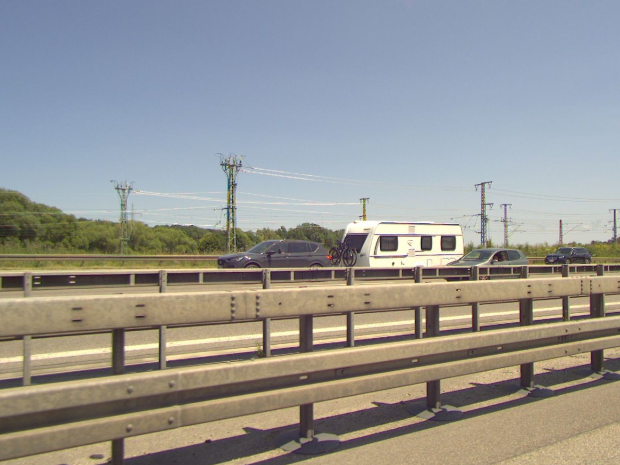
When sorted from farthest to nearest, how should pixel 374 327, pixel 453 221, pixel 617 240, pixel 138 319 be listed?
pixel 617 240
pixel 453 221
pixel 374 327
pixel 138 319

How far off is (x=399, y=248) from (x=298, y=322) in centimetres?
1774

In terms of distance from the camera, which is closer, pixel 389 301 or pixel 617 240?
pixel 389 301

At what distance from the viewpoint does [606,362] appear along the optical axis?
5908 mm

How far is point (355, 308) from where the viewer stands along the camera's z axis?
351cm

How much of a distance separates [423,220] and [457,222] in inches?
84.2

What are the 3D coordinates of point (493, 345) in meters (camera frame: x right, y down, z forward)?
(1.60, 0.95, 4.06)

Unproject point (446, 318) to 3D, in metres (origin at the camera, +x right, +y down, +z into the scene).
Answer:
(2.84, 1.72, 9.63)

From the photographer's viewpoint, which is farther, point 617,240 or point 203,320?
point 617,240

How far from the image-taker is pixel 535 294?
4693 millimetres

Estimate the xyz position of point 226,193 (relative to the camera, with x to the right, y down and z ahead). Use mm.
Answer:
(-9430, -4242, 52349)

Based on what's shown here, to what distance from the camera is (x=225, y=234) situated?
171 ft

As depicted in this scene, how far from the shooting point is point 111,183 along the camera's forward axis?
228 feet

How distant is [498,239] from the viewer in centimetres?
4948

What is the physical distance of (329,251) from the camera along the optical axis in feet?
62.9

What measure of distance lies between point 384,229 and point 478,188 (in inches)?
2178

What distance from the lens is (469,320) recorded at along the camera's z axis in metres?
8.00

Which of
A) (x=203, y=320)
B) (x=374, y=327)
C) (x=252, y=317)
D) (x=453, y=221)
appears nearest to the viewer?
(x=203, y=320)

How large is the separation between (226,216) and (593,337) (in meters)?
49.0

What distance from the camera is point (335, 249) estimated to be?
1925cm

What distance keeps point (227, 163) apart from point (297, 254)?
36.1 metres

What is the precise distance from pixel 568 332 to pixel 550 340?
38cm

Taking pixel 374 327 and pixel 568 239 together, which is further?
pixel 568 239
